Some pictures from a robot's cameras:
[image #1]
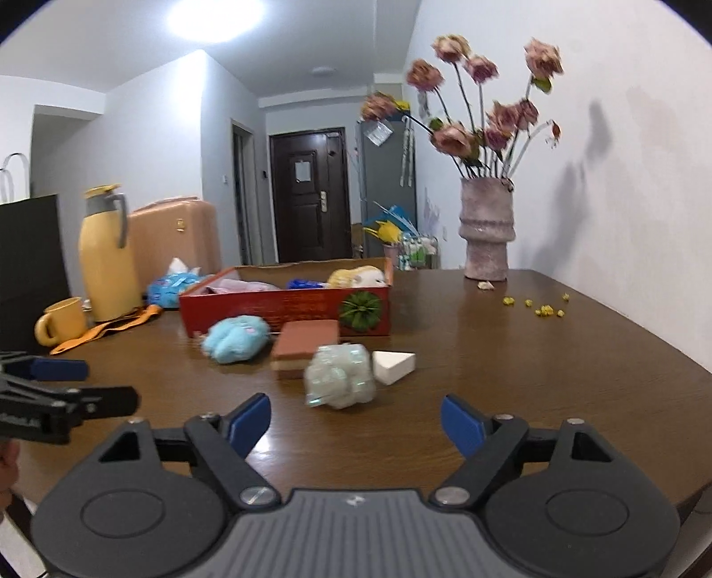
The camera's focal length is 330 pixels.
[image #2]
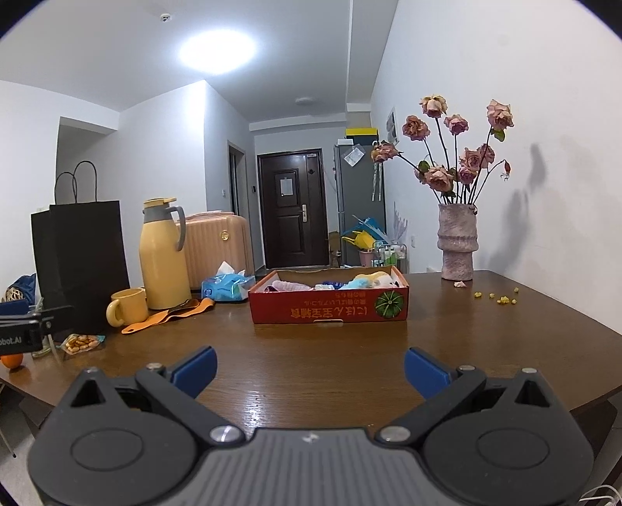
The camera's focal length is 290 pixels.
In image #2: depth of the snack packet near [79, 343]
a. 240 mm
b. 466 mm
b.
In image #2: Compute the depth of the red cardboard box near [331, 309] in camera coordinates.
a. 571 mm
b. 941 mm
a.
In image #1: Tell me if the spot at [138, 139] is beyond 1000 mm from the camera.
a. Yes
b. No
a.
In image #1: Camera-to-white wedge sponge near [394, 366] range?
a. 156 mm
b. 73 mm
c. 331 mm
c.
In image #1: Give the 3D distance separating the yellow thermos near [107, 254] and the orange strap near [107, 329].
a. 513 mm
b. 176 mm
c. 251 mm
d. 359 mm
b.
